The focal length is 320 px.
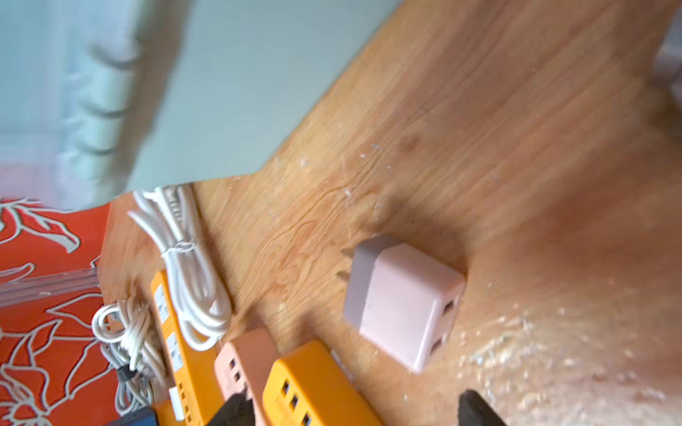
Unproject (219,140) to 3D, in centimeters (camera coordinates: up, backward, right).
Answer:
(3.5, -16.9, -6.2)

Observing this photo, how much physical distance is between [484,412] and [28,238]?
847 millimetres

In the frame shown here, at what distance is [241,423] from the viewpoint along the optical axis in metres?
0.088

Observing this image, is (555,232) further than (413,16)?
No

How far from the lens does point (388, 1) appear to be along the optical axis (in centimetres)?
14.1

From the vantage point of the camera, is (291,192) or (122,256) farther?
(122,256)

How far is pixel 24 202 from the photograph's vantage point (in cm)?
56.4

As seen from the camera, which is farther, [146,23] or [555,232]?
[555,232]

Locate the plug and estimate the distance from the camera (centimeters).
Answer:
(402, 302), 13.0 centimeters

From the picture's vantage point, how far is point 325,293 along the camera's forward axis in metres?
0.203

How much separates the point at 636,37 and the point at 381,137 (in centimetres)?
9.8

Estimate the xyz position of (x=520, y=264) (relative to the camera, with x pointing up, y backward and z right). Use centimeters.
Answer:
(-1.9, -12.0, 7.0)

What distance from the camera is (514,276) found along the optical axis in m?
0.122

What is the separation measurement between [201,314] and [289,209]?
12.0 cm

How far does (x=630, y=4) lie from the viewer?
0.307 ft

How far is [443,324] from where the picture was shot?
0.130 m

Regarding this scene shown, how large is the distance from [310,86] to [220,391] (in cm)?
29.1

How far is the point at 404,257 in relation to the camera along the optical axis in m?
0.137
